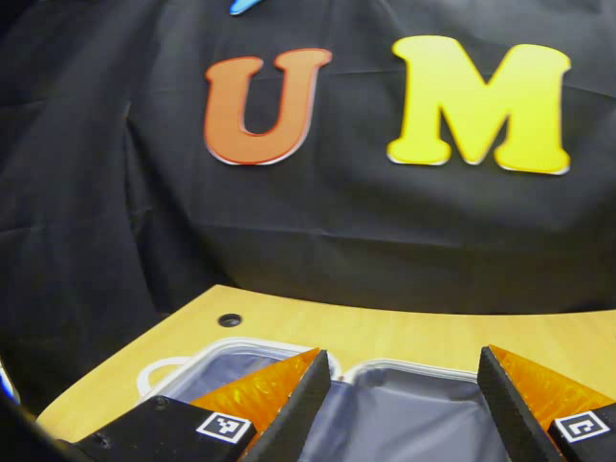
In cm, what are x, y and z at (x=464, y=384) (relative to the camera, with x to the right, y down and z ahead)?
(17.7, 22.4, 30.2)

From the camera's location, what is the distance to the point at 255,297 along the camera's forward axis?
0.665m

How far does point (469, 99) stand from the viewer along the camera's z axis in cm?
42.9

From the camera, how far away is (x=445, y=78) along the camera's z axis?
437 mm

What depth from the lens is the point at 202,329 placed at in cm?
53.4

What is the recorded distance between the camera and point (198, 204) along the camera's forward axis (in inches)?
27.17

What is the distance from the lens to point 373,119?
51.2 cm

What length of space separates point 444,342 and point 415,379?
16.3 cm

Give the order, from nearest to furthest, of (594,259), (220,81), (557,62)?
1. (557,62)
2. (594,259)
3. (220,81)

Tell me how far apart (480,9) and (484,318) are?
0.716 metres

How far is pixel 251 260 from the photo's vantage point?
0.673 m

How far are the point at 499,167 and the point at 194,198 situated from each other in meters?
0.649

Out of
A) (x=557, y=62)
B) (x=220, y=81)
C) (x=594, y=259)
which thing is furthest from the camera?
(x=220, y=81)

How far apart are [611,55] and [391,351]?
2.569 ft

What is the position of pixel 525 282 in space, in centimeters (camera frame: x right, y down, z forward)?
(40.9, 12.0, 47.2)

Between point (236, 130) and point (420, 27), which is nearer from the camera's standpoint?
point (420, 27)

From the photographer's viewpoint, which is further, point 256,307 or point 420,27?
point 256,307

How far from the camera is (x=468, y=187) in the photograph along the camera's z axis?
1.533 feet

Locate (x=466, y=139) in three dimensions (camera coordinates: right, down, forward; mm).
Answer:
(260, -182, 448)

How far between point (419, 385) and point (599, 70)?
0.704 meters

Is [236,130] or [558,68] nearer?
[558,68]

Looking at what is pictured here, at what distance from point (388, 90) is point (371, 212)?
0.260m

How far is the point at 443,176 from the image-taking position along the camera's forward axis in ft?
1.579
